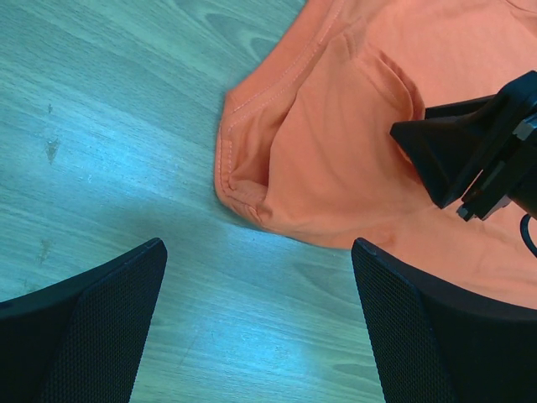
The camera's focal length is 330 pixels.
(1) Along the direction of approach, how far does the cloth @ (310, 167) lie ahead of the tips in inches? Roughly is fine.
Solution: 4 in
(2) Should you shift left or right to be lined up with the cloth?
Solution: right
